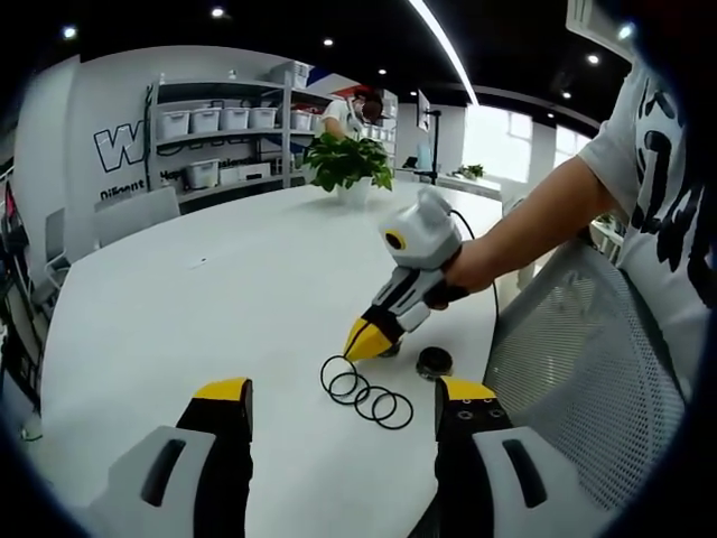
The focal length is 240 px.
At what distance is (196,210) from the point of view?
2145 mm

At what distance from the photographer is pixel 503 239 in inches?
9.28

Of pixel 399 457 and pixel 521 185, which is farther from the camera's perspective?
pixel 521 185

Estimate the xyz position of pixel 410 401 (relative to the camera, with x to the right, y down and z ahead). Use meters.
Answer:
(0.061, 0.139, 0.224)

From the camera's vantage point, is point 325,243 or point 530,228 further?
point 325,243

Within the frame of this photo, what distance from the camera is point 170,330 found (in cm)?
28.3

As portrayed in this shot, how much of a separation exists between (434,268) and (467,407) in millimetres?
178

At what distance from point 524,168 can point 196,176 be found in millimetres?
5748

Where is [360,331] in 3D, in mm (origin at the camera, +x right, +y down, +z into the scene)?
(7, 62, 249)

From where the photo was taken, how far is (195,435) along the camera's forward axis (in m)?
0.051

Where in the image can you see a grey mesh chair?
(573, 369)

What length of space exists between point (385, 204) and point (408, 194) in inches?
14.51

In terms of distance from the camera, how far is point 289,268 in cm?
47.0

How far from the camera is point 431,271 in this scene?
24.0 cm

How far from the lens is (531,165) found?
3.661 m

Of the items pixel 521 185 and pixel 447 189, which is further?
pixel 521 185

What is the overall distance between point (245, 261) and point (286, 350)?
28.9cm

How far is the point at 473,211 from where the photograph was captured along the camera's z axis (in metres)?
1.079

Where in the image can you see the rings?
(368, 391)
